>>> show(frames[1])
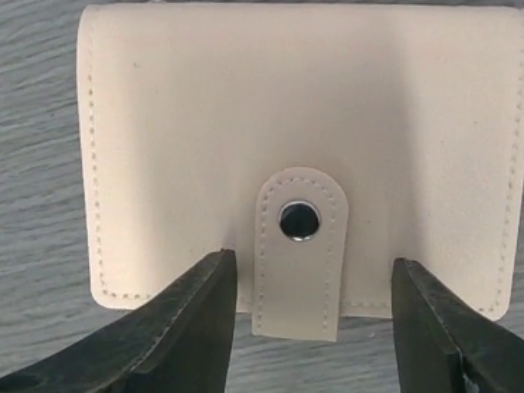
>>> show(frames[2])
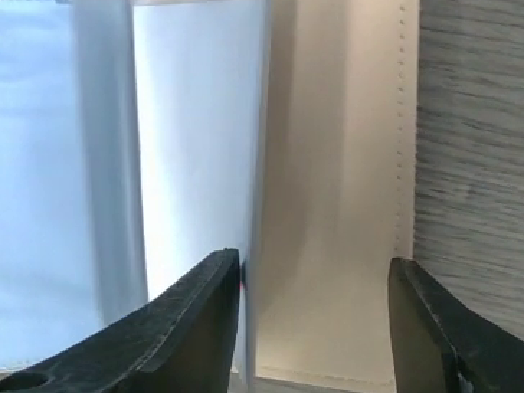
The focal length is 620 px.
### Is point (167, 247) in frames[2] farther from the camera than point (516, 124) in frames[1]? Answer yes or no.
yes

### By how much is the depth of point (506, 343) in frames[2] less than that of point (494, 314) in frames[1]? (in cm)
5.7

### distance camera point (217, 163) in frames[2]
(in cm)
16.7

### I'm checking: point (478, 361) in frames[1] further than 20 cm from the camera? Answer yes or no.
no

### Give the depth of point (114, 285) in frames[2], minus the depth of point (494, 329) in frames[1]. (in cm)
7.9

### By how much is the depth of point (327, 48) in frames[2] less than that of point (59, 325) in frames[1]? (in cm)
3.3

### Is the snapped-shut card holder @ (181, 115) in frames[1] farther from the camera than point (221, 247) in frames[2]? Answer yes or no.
no

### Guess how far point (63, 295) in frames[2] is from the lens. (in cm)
16.6

